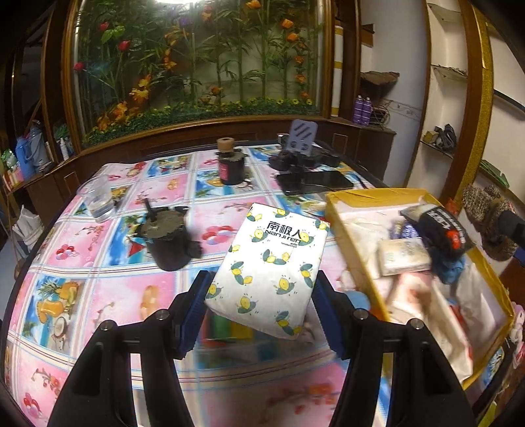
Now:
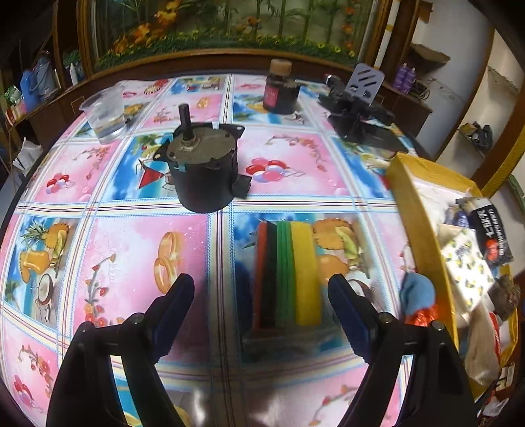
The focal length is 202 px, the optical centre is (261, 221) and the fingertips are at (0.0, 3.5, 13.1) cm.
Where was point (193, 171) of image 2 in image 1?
[159, 242]
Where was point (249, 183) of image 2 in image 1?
[200, 247]
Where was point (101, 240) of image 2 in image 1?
[103, 294]
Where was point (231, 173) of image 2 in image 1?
[184, 241]
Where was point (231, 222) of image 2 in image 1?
[191, 275]
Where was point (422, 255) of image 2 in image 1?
[360, 275]
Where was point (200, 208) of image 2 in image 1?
[168, 267]
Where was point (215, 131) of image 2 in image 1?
[171, 213]
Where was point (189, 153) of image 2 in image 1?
[155, 230]
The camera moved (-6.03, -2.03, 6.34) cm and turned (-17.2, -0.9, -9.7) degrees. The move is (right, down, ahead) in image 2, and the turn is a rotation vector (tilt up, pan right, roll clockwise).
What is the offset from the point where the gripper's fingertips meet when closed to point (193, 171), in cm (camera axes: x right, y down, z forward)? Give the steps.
Same point in image 1: (159, 242)
Lens distortion: too large to triangulate
Estimated depth: about 13.6 cm
Right of the camera: about -4.8 cm
Down from the camera: about -3.6 cm
From the fingertips = (right, down, depth) - fingertips = (-4.8, -3.6, 13.6) - (0.0, 3.5, 13.1) = (-4.8, -7.1, 0.5) cm
Between the fingers? no
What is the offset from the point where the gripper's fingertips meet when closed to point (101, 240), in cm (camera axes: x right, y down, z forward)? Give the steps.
Same point in image 1: (103, 294)
Lens distortion: too large to triangulate
Estimated depth: about 14.9 cm
Right of the camera: about -15.4 cm
Down from the camera: about 1.9 cm
From the fingertips = (right, down, depth) - fingertips = (-15.4, 1.9, 14.9) - (0.0, 3.5, 13.1) = (-15.4, -1.6, 1.8) cm
Between the fingers? no
